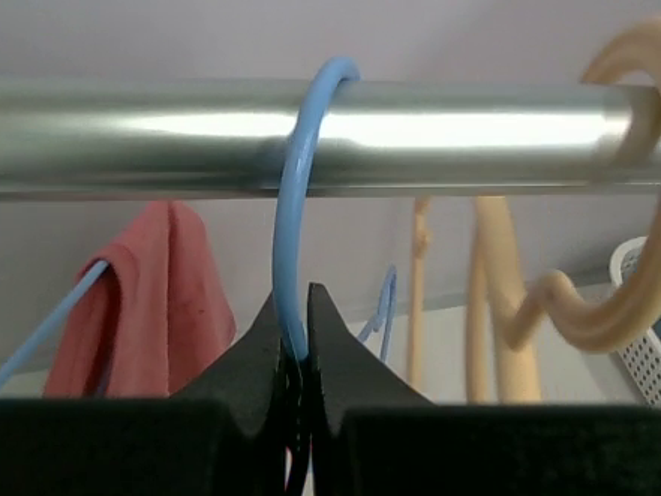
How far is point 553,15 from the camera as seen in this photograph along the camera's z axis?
17.67 inches

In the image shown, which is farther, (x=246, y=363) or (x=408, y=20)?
(x=408, y=20)

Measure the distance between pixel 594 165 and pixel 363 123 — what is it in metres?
0.049

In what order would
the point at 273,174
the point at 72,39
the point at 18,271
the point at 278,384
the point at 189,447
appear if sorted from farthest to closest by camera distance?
the point at 18,271 > the point at 72,39 > the point at 273,174 > the point at 278,384 > the point at 189,447

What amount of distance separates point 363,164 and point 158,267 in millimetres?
243

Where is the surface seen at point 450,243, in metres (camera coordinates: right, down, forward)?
(0.129, -0.005, 0.641)

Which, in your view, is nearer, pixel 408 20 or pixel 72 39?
pixel 72 39

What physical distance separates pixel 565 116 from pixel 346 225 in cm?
45.3

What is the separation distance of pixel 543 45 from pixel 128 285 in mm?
376

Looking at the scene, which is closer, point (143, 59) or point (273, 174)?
point (273, 174)

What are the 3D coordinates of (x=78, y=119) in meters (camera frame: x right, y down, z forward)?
(-0.045, -0.023, 0.101)

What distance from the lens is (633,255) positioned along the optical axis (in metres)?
0.698

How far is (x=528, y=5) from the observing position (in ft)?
1.426

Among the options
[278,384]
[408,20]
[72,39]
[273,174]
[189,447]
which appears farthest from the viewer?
[408,20]

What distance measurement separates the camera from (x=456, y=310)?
70.9 cm

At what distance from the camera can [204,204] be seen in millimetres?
493

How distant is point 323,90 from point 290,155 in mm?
15

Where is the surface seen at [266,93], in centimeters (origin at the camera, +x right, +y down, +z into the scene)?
(-1.2, -2.9, 11.0)

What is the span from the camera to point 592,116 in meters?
0.118

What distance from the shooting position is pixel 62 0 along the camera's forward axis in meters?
0.336

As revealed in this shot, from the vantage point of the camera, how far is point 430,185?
119mm

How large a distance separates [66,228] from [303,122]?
1.409 feet

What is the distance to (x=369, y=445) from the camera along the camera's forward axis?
3.5cm
